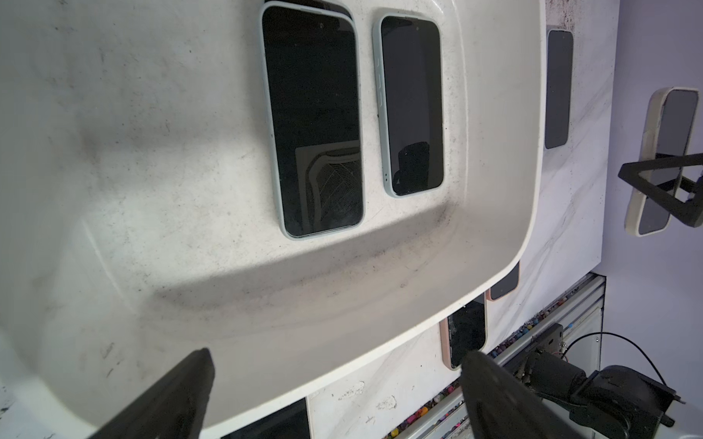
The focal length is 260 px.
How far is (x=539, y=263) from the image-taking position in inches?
17.64

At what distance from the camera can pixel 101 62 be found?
14.3cm

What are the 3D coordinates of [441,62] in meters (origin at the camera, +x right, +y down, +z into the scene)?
(0.089, -0.147, 0.262)

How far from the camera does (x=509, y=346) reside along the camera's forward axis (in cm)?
44.9

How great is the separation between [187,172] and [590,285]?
2.525ft

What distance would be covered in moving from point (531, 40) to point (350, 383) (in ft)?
1.143

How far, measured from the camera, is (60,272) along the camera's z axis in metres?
0.114

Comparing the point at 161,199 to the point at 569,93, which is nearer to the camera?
the point at 161,199

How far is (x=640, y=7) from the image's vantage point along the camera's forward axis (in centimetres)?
46.8

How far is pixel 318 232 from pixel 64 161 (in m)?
0.157

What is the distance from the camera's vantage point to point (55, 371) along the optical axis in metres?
0.096

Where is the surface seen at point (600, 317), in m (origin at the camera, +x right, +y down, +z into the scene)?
(0.581, 0.214, 0.628)

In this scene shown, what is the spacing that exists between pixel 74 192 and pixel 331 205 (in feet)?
0.526

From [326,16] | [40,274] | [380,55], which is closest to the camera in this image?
[40,274]

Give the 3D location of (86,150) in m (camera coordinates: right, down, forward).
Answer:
(-0.154, -0.038, 0.144)

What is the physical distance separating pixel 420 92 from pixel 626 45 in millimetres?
526

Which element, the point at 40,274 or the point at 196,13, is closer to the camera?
the point at 40,274

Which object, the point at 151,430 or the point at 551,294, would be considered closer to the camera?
the point at 151,430

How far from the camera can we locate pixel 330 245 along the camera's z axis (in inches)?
9.27

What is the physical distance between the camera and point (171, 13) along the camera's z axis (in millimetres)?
155

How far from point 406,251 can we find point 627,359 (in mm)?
718

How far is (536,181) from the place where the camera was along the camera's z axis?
25.3cm

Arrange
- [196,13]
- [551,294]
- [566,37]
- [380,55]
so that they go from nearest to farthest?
[196,13], [380,55], [566,37], [551,294]
